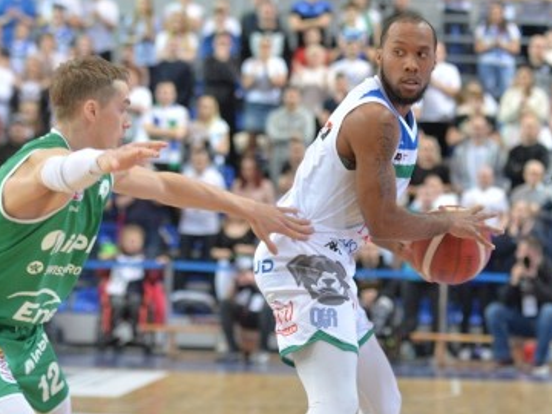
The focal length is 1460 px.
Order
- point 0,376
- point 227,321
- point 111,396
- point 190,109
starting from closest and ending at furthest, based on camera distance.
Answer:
1. point 0,376
2. point 111,396
3. point 227,321
4. point 190,109

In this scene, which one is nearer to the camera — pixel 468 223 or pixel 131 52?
pixel 468 223

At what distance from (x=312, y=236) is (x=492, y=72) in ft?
50.3

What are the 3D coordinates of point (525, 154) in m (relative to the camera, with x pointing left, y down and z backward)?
(-3.07, -0.65, -17.88)

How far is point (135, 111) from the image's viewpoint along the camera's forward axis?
18.2 meters

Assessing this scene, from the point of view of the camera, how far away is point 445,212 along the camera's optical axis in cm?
541

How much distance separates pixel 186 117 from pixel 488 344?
495 centimetres

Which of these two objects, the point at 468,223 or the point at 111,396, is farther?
the point at 111,396

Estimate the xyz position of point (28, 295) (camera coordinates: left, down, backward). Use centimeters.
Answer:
(90, 32, -534)

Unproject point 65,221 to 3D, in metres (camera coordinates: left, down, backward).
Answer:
(0.75, 0.05, -5.29)

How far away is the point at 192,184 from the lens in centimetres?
507

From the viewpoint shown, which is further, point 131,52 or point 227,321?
point 131,52

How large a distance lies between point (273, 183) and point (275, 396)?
6.12 metres

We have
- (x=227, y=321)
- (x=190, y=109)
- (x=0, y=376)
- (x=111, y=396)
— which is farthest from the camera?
(x=190, y=109)

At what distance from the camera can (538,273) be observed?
1594 cm

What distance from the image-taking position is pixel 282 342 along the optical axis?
215 inches

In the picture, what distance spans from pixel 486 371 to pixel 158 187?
1128cm

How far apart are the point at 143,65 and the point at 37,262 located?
15.4 metres

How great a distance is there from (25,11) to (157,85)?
3.53 meters

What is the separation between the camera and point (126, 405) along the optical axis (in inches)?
471

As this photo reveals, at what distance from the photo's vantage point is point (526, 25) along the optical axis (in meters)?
21.6

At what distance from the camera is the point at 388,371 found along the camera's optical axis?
18.6 ft

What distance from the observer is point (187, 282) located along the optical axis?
59.5 feet
